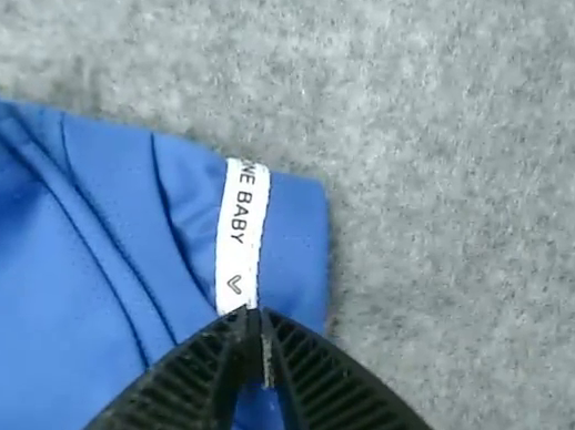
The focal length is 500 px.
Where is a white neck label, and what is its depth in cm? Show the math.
Position in the image: (242, 233)
Endpoints: (216, 235), (261, 240)
Size in the image = √((261 − 216)² + (240 − 235)²) = 45 px
Actual size ≈ 1.2 cm
Distance = focal length × actual size ÷ size in the image = 500 × 1.2 ÷ 45 = 13.3 cm
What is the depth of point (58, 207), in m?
0.127
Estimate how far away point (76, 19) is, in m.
0.132
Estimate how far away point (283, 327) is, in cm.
12.2
